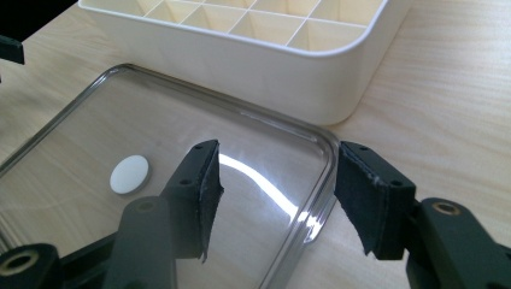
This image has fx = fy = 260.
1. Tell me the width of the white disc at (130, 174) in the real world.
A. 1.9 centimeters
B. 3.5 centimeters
B
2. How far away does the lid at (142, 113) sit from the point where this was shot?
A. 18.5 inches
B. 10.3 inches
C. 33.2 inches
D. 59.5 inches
B
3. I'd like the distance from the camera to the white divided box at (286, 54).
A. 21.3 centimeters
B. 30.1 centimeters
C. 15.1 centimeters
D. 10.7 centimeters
C
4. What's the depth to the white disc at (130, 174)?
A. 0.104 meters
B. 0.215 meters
B
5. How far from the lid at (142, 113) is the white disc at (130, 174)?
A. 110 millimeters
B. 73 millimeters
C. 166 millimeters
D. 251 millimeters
B
